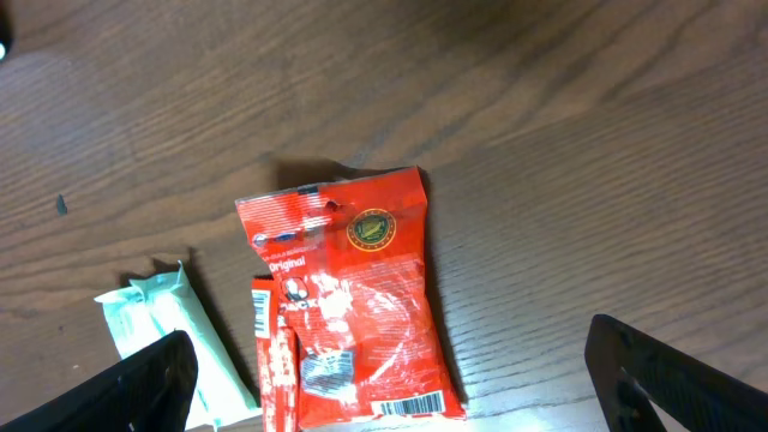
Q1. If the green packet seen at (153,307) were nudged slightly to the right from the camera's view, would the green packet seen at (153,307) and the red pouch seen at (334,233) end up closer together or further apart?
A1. Closer together.

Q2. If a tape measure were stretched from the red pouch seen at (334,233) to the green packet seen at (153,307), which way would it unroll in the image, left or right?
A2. Left.

